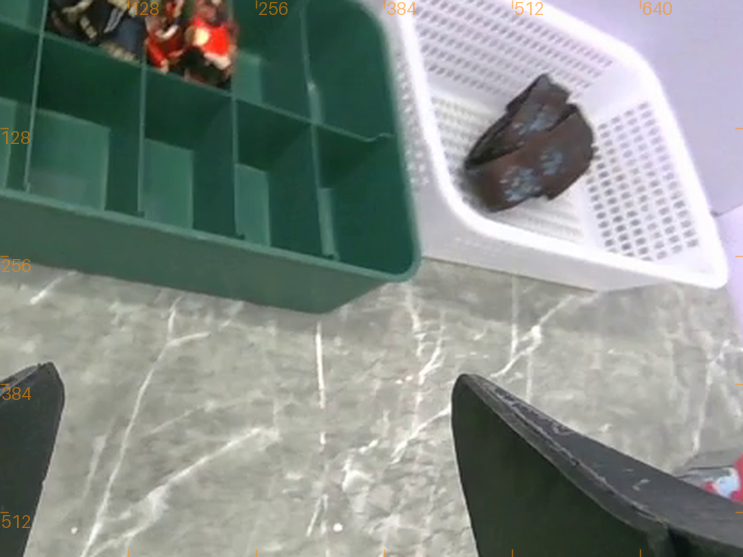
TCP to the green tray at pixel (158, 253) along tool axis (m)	0.185
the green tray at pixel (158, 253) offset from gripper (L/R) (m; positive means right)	-0.064
